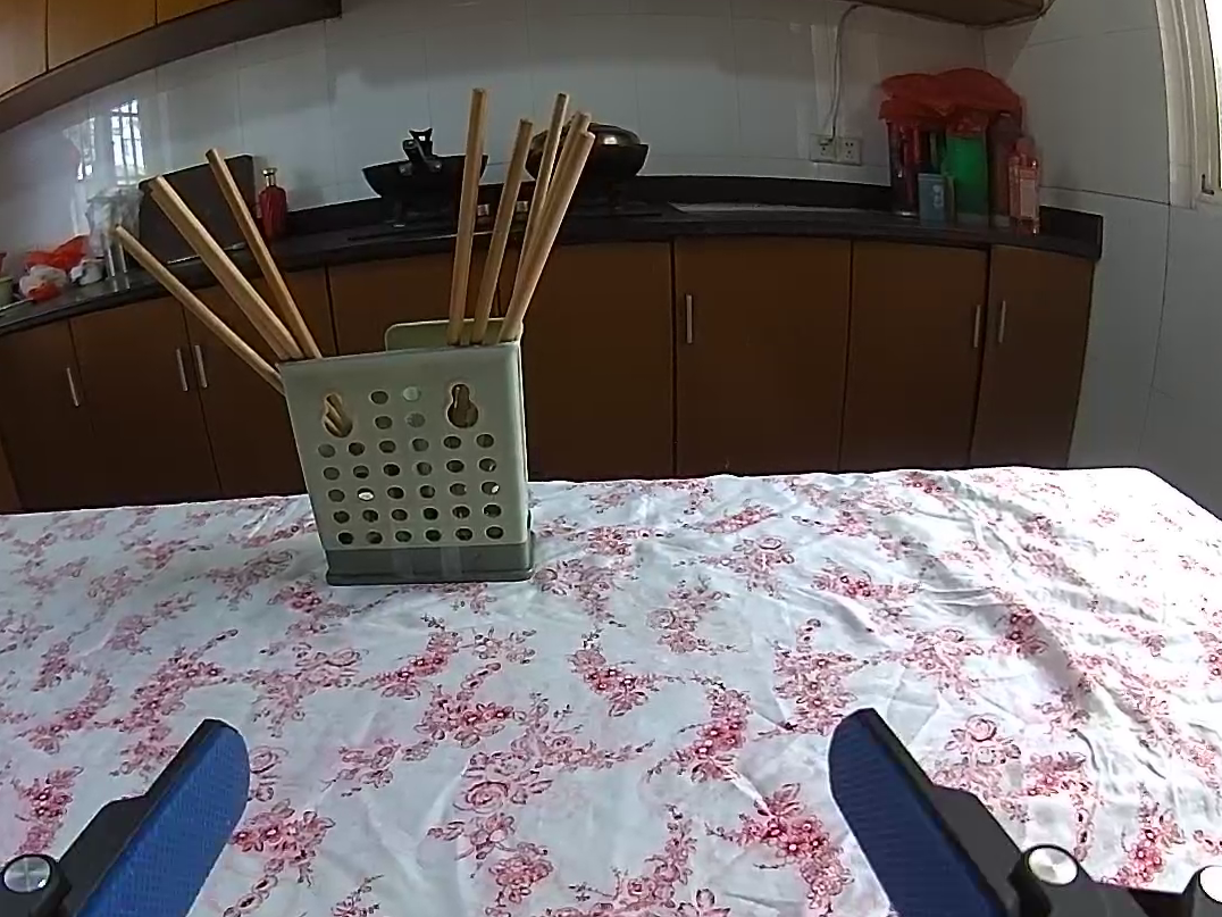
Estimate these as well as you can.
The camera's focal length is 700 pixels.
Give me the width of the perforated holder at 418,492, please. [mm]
130

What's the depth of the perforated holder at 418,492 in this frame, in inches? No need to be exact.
16

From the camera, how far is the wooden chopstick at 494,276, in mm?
326

